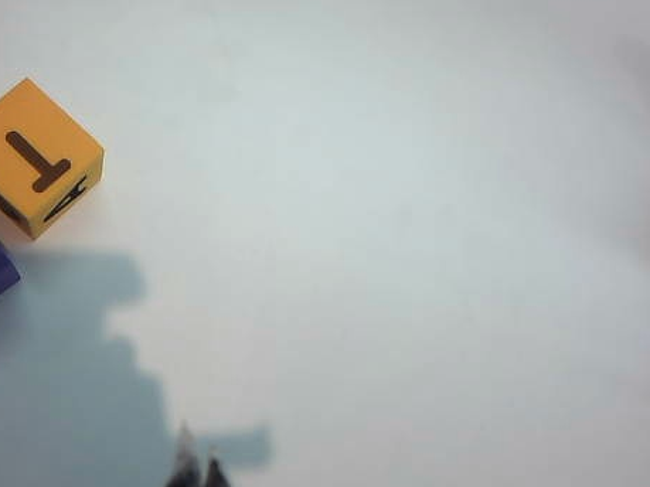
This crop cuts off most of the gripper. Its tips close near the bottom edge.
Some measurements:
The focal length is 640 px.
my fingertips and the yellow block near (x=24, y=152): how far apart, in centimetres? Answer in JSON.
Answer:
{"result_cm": 24.1}
